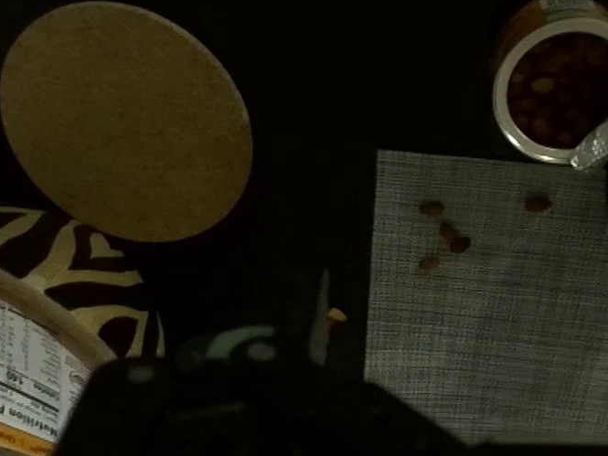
> Give me the depth of pixel [474, 394]. (in inches)
22.3 inches
> how far away is pixel [91, 450] from the camera in this shot
(in inches)
3.7 inches
> How far back from the lens is pixel [349, 315], in inches?
21.7 inches
> How far into the scene is pixel [484, 420], counting from the camera, in inches?
22.9 inches
> what is distance between pixel [484, 420] and pixel [350, 200]
(in inches)
9.6 inches
> Is it pixel [549, 429] or pixel [350, 200] that's farther from the camera?
pixel [549, 429]
> What is the true 3D distance from pixel [549, 429] to pixel [474, 394], in inches?
3.0 inches
> Quick one: depth of pixel [480, 226], in inches?
19.1 inches
